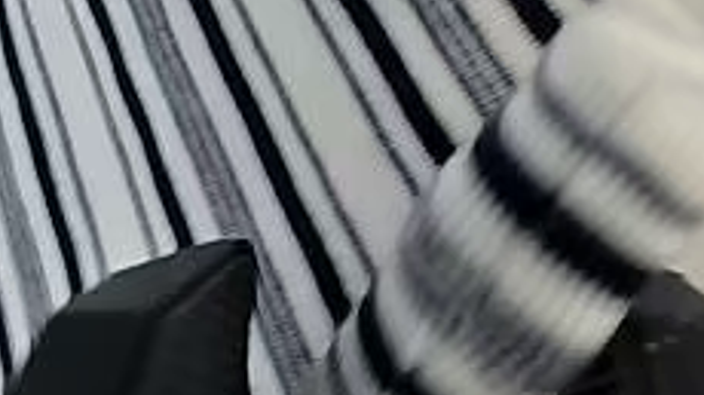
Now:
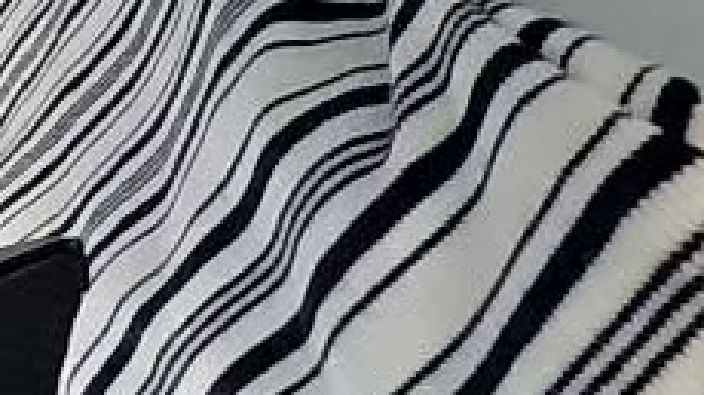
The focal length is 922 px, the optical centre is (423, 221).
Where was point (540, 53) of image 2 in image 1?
moved
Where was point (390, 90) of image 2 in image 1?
moved
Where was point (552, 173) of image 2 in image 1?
moved
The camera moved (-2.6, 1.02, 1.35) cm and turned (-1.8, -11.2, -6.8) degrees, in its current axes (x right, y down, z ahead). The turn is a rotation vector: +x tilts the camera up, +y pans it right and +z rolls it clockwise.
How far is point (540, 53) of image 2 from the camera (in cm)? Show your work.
In image 1: it moved, so can't triangulate
Depth by eye: about 11.5 cm
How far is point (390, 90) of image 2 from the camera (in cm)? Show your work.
In image 1: it moved, so can't triangulate
Depth by eye: about 14.5 cm
